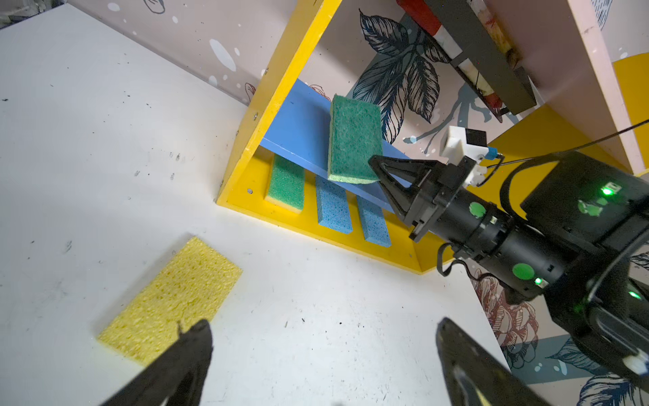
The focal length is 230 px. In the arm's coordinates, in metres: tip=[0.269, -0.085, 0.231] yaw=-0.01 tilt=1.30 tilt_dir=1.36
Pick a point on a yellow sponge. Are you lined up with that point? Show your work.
Yellow sponge: at (186, 295)
Where the gripper would land if lowered vertically: (188, 392)
Error right in the image ≈ -0.034 m
Error up in the image ≈ 0.076 m
Image right, in the arm's axes = (cos(yaw), sin(yaw)) = (cos(-0.01), sin(-0.01)) = (1.000, -0.010)
Image up, in the arm's axes = (-sin(yaw), cos(yaw)) = (0.010, 1.000)
Move = error right * image right + error up * image up = -0.034 * (1.000, -0.010) + 0.076 * (0.010, 1.000) = (-0.033, 0.076) m
Goal = tip + move = (0.269, -0.085) + (-0.033, 0.076) = (0.236, -0.009) m
Distance to move = sqrt((-0.033)^2 + 0.076^2) = 0.083 m
Lined up (within 0.02 m)? 0.083 >= 0.02, so no
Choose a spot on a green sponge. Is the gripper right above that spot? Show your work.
Green sponge: at (355, 127)
Where the gripper would land if lowered vertically: (188, 392)
Error right in the image ≈ 0.082 m
Error up in the image ≈ 0.271 m
Image right, in the arm's axes = (cos(yaw), sin(yaw)) = (cos(-0.01), sin(-0.01)) = (1.000, -0.010)
Image up, in the arm's axes = (-sin(yaw), cos(yaw)) = (0.010, 1.000)
Move = error right * image right + error up * image up = 0.082 * (1.000, -0.010) + 0.271 * (0.010, 1.000) = (0.085, 0.270) m
Goal = tip + move = (0.269, -0.085) + (0.085, 0.270) = (0.354, 0.185) m
Distance to move = sqrt(0.085^2 + 0.270^2) = 0.283 m
Lined up (within 0.02 m)? 0.283 >= 0.02, so no
